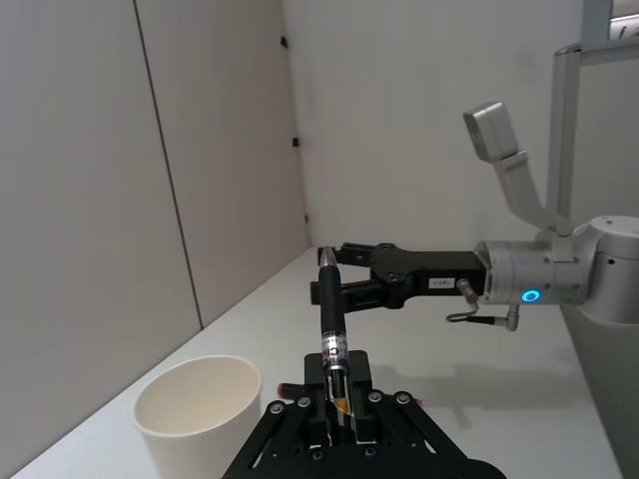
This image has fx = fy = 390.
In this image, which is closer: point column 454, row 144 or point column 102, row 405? point column 102, row 405
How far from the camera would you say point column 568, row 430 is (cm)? 36.0
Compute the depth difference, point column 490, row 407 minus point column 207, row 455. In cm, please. 15.1
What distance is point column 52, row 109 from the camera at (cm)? 39.1
